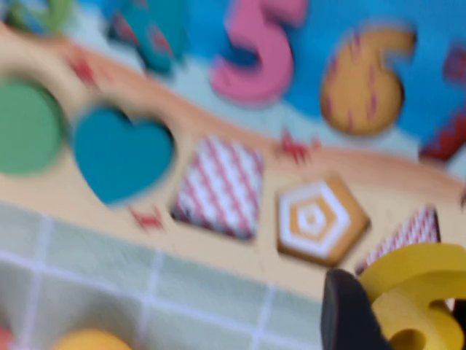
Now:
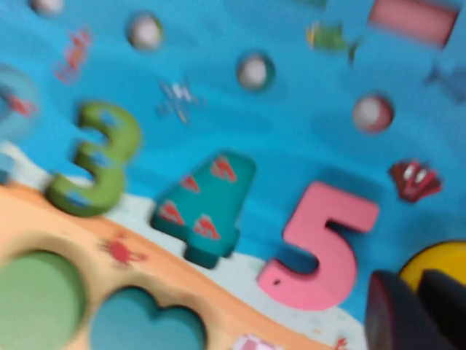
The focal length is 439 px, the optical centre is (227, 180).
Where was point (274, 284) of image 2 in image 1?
[225, 86]
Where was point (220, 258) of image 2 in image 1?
[177, 71]
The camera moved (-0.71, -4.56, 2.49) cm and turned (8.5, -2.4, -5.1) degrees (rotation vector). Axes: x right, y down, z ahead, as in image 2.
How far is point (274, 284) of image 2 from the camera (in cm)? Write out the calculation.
Same point in image 1: (225, 86)
Lens distortion: small
Without the rotation = (225, 86) rotated by (-8.5, 2.4, 5.1) degrees = (249, 153)
Disparity in y = 153 - 284 = -131 px
Pixels from centre = 153 - 180 = -27 px
Depth = (focal length × move down - pixels from centre × move ahead) / disparity = (439 × (-4.56) - (-27) × 2.49) / (-131) = (-2001.84 - (-67.23)) / (-131) = -1934.61 / (-131) = 14.8 cm
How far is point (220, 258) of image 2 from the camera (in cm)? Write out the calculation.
Same point in image 1: (177, 71)
Lens distortion: small
Without the rotation = (177, 71) rotated by (-8.5, 2.4, 5.1) degrees = (203, 135)
Disparity in y = 135 - 258 = -123 px
Pixels from centre = 135 - 180 = -45 px
Depth = (focal length × move down - pixels from centre × move ahead) / disparity = (439 × (-4.56) - (-45) × 2.49) / (-123) = (-2001.84 - (-112.05)) / (-123) = -1889.79 / (-123) = 15.4 cm
